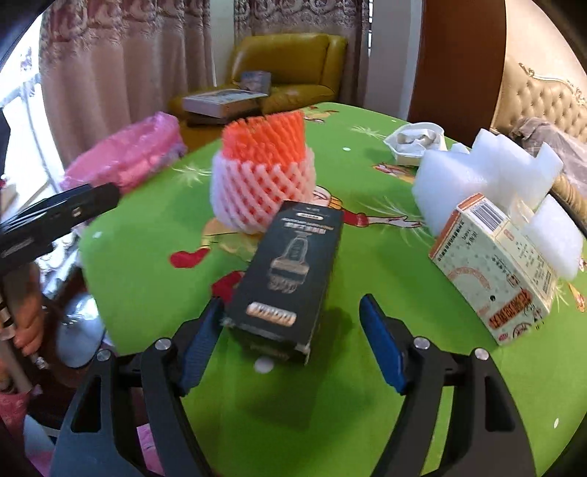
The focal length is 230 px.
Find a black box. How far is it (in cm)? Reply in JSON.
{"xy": [290, 279], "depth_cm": 10.2}
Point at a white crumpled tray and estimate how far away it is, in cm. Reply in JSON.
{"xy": [418, 141], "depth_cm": 21.9}
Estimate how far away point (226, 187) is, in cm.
15.0
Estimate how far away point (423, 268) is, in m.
0.149
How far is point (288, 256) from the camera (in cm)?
11.1
